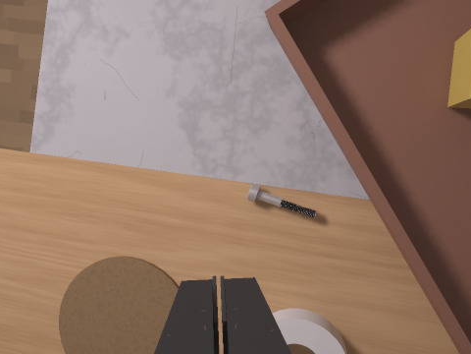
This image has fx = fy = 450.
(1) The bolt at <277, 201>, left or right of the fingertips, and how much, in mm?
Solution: Probably 42 millimetres right.
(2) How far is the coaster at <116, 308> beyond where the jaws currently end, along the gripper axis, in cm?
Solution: Approx. 16.1 centimetres.
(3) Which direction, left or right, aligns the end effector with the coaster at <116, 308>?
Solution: left
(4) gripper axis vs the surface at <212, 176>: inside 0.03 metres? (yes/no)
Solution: No
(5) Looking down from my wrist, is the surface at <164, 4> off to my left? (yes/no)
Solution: Yes
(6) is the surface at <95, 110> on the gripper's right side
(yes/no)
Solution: No
